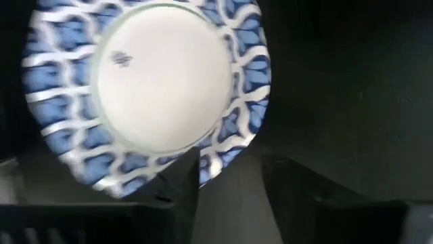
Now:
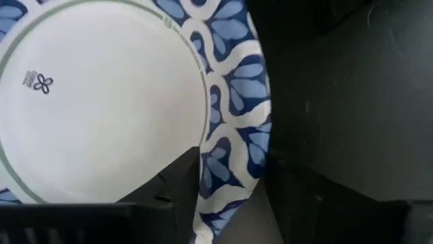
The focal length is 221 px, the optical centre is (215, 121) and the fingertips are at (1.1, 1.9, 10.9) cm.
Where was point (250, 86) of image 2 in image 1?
[257, 75]
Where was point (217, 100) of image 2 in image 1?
[237, 82]
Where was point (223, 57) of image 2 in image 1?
[243, 54]
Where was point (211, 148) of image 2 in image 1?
[228, 114]
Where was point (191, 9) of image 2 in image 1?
[226, 20]
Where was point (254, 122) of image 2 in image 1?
[256, 98]
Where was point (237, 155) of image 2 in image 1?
[243, 117]
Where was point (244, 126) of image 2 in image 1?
[249, 100]
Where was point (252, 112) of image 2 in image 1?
[255, 91]
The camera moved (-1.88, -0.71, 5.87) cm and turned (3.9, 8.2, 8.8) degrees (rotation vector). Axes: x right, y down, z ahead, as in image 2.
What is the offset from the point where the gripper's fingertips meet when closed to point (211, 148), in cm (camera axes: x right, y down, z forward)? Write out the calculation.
In image 1: (228, 114)
Lens distortion: small
Corrected for the turn = (228, 114) rotated by (-3.9, -8.2, -8.8) degrees = (196, 130)
Parallax in y = 130 - 148 = -18 px
Pixels from centre = 130 - 121 = 9 px
Depth = (focal length × move down - pixels from centre × move ahead) / parallax = (221 × (-0.71) - 9 × 5.87) / (-18) = (-156.91 - 52.83) / (-18) = -209.74 / (-18) = 11.7 cm
Right of the camera = (x - centre x) × depth / focal length = (211 - 215) × 11.7 / 221 = -0.2 cm
Down from the camera = (y - centre y) × depth / focal length = (148 - 121) × 11.7 / 221 = 1.4 cm
From the fingertips = (right, down, depth) - fingertips = (-0.2, 1.4, 11.7) - (1.1, 1.9, 10.9) = (-1.3, -0.5, 0.8) cm
Would the fingertips close on that exact spot? maybe
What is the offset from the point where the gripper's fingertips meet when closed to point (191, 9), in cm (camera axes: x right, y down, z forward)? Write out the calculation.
In image 1: (226, 20)
Lens distortion: small
Corrected for the turn = (226, 20) rotated by (-3.9, -8.2, -8.8) degrees = (180, 39)
Parallax in y = 39 - 9 = 30 px
Pixels from centre = 39 - 121 = -82 px
Depth = (focal length × move down - pixels from centre × move ahead) / parallax = (221 × (-0.71) - (-82) × 5.87) / 30 = (-156.91 - (-481.34)) / 30 = 324.43 / 30 = 10.8 cm
Right of the camera = (x - centre x) × depth / focal length = (191 - 215) × 10.8 / 221 = -1.2 cm
Down from the camera = (y - centre y) × depth / focal length = (9 - 121) × 10.8 / 221 = -5.5 cm
From the fingertips = (right, down, depth) - fingertips = (-1.2, -5.5, 10.8) - (1.1, 1.9, 10.9) = (-2.3, -7.4, -0.1) cm
Would the fingertips close on that exact spot? no
